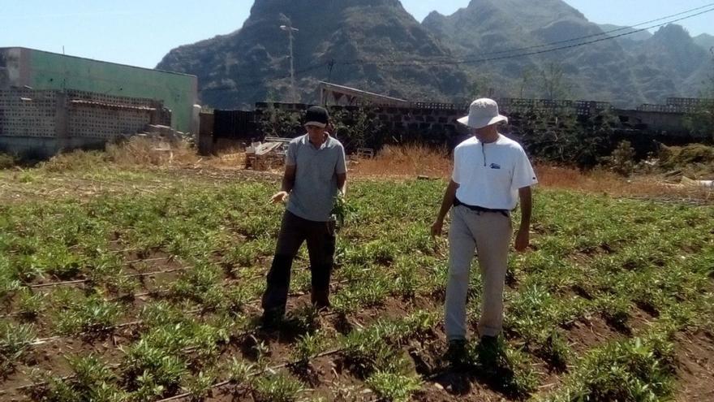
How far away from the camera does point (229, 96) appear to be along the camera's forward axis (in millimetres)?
70875

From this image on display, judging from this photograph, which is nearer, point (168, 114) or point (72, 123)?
point (72, 123)

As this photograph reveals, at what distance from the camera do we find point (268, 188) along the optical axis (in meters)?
11.7

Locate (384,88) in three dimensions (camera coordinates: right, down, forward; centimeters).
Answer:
(266, -1071, 6500)

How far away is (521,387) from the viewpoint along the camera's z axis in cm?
464

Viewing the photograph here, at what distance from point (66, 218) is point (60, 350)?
389cm

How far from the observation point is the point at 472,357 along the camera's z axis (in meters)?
4.81

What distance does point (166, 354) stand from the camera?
4297mm

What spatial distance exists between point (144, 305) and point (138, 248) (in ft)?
5.56

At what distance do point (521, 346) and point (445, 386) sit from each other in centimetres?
105

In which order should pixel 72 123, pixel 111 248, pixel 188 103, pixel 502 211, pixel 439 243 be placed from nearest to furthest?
pixel 502 211 < pixel 111 248 < pixel 439 243 < pixel 72 123 < pixel 188 103

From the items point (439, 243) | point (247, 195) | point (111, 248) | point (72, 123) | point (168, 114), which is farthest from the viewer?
point (168, 114)

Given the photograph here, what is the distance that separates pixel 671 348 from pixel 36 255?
5461 mm

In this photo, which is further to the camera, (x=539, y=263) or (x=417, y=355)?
(x=539, y=263)

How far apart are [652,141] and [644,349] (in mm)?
18124

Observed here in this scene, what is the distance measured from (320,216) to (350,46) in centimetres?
7009

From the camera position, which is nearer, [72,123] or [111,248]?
[111,248]

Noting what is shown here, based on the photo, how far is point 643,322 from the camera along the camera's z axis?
252 inches

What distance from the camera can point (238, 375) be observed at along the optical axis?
4180mm

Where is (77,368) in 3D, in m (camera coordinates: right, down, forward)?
(-1.65, 0.98, 4.03)

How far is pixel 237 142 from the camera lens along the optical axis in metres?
26.1

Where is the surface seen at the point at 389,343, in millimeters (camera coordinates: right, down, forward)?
(241, 1043, 5027)

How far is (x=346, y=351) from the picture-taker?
474 cm
